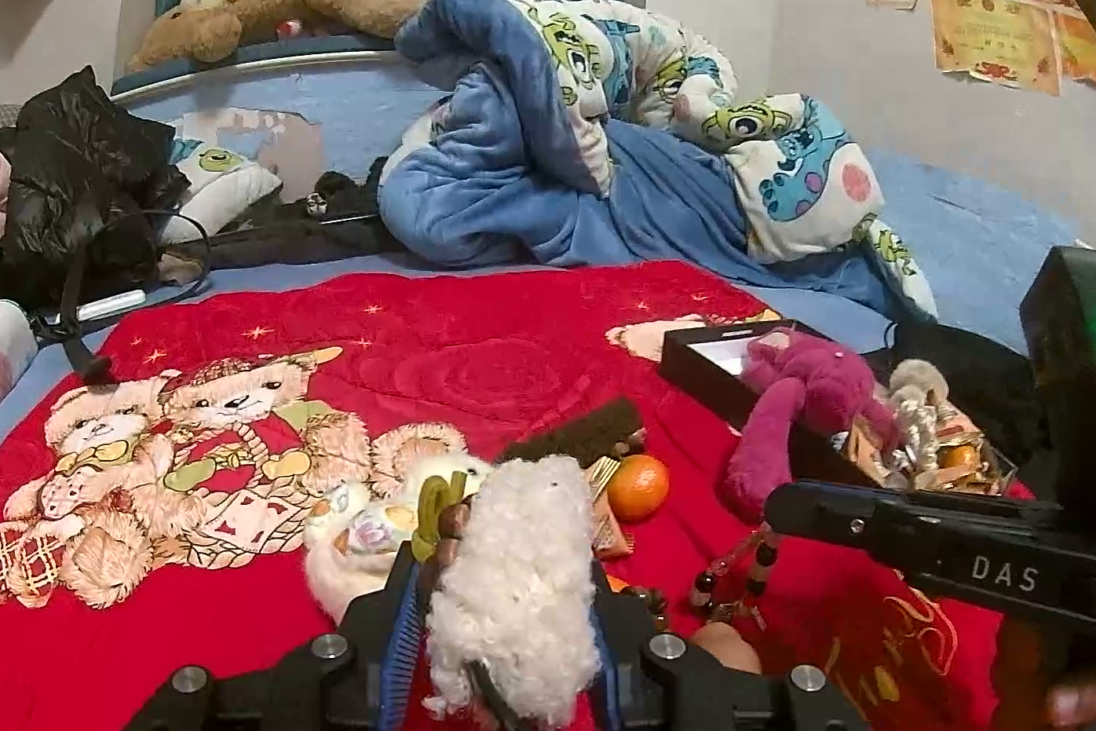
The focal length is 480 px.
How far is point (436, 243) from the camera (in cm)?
70.3
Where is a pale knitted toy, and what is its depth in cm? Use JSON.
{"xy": [509, 608], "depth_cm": 7.9}
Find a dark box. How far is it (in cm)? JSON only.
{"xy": [814, 459], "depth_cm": 27.5}
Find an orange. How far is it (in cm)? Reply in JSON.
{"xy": [640, 484], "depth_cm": 25.4}
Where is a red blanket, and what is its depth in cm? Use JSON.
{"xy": [535, 356], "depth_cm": 44.6}
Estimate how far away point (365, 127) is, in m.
1.001
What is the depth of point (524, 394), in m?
0.388
